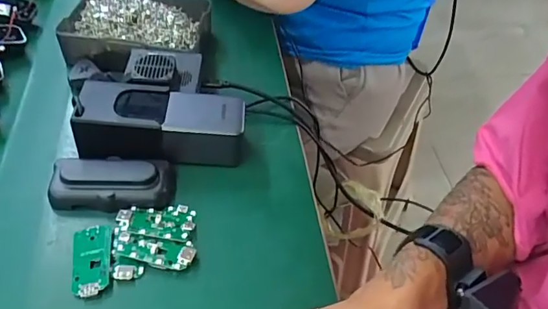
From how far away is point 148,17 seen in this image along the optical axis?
578 mm

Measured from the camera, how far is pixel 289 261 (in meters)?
0.397

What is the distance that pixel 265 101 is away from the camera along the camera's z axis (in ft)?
1.738

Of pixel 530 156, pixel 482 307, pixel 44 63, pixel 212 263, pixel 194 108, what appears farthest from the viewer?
pixel 44 63

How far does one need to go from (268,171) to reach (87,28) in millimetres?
286

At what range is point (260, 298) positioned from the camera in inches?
14.89

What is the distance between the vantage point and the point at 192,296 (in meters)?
0.380

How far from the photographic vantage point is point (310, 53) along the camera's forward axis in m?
0.718

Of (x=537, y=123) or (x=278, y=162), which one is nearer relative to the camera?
(x=537, y=123)

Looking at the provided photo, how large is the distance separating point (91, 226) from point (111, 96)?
12.2 cm

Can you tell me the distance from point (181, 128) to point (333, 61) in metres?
0.362

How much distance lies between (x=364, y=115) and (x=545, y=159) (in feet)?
1.475

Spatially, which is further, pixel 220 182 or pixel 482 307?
pixel 220 182

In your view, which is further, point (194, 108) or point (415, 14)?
point (415, 14)

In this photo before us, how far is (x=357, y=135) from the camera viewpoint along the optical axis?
2.646ft

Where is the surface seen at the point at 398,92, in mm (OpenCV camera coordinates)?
(215, -107, 804)

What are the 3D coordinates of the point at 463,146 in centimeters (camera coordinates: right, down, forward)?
(73.6, -3.1, 180.3)

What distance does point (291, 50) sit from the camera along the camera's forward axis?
28.34 inches

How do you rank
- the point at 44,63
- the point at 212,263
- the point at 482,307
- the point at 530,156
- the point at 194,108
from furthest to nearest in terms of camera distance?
the point at 44,63, the point at 194,108, the point at 212,263, the point at 530,156, the point at 482,307

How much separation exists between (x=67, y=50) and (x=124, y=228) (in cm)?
25.5

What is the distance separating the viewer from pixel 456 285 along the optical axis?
0.339 metres

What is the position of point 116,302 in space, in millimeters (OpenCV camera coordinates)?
(-125, 117, 368)

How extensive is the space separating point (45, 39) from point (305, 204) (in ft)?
1.385
